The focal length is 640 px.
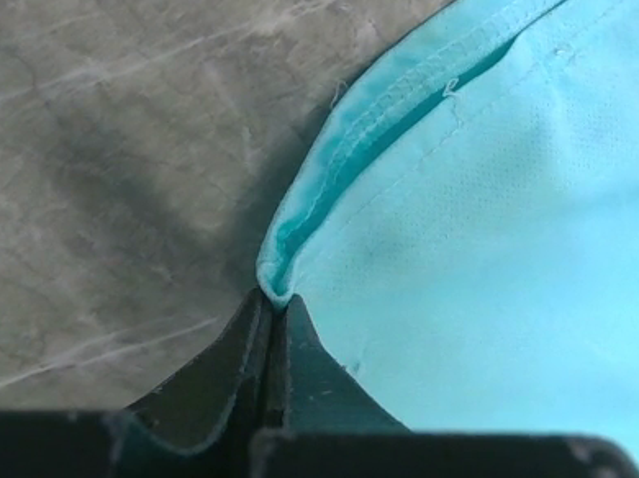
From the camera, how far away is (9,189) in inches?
5.33

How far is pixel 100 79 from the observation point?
134 millimetres

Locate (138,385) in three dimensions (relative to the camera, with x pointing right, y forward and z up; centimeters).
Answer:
(-4.7, 16.7, -3.8)

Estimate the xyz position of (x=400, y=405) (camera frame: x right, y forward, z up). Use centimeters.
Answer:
(2.5, 20.1, -5.2)

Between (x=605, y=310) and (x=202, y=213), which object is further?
(x=605, y=310)

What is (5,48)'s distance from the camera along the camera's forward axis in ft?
0.408

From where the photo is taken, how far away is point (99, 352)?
0.159 metres

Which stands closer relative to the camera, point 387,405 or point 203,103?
point 203,103

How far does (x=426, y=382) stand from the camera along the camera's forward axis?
20.2 cm

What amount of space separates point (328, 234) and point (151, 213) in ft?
0.150

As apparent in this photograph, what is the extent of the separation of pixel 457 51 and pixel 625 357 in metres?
0.138

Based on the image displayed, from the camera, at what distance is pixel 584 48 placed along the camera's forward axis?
176 mm

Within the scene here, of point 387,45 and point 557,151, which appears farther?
point 557,151

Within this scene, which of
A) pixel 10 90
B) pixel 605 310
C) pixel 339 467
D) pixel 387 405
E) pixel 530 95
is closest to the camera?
pixel 339 467

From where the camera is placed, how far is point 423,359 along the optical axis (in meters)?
0.198

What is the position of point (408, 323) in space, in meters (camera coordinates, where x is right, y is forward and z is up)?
(0.026, 0.190, -0.025)

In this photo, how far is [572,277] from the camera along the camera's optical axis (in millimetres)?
207

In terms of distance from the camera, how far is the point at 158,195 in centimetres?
14.9

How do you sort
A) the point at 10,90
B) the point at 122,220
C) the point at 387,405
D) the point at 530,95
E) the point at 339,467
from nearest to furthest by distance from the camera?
the point at 339,467 < the point at 10,90 < the point at 122,220 < the point at 530,95 < the point at 387,405

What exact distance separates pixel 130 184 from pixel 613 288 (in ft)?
0.533

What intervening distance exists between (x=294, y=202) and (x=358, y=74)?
0.115 feet

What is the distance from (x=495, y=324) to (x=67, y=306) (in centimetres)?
12.7
